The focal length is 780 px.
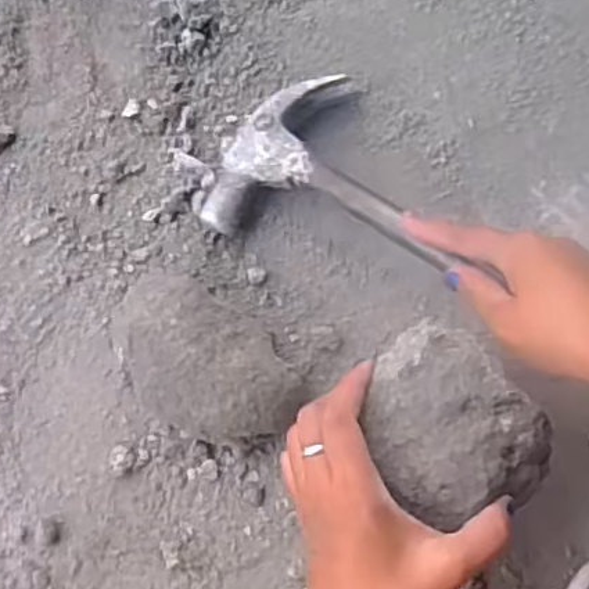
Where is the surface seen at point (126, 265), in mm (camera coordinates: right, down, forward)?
(-113, -20, 525)

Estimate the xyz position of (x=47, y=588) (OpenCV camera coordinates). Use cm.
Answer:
(-17.0, 20.2, 53.6)

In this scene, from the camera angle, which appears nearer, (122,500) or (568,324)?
(568,324)

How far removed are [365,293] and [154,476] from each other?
0.19m

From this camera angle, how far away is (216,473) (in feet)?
1.68

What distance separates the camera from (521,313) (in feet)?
1.24

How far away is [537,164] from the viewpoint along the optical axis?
49.2 centimetres

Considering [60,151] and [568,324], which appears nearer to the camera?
[568,324]

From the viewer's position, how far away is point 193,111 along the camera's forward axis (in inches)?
20.52

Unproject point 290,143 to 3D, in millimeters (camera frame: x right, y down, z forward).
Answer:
(-3, -95, 488)

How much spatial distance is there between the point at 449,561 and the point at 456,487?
3.6 cm

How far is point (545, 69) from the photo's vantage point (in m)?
0.49

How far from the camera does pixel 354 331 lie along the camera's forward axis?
50.4 cm

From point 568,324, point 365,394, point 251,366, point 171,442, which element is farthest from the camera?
point 171,442

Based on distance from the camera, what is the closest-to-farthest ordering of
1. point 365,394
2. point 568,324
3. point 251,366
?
1. point 568,324
2. point 365,394
3. point 251,366

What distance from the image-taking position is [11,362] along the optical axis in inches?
21.36

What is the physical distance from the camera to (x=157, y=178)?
0.53 metres

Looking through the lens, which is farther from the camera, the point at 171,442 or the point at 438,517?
the point at 171,442

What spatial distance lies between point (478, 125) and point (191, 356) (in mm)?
232

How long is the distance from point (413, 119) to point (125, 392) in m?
0.26

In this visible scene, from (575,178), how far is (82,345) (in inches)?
13.53

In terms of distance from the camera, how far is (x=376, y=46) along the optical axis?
50.6 centimetres

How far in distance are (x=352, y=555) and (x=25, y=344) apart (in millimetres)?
289
